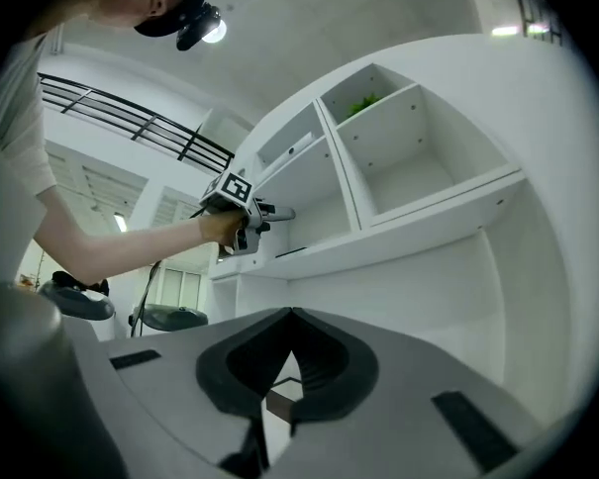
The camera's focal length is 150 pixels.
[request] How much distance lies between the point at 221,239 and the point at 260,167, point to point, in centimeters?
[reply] It's about 58.0 cm.
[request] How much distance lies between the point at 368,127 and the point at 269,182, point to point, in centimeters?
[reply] It's about 36.7 cm.
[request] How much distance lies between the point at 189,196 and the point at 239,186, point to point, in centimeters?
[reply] It's about 189.3 cm.
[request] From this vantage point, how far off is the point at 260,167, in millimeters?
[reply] Roughly 698 mm.
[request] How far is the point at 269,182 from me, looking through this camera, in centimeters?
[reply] I'd say 51.9 cm.
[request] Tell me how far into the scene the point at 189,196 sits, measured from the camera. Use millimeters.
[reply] 1579 mm or so.
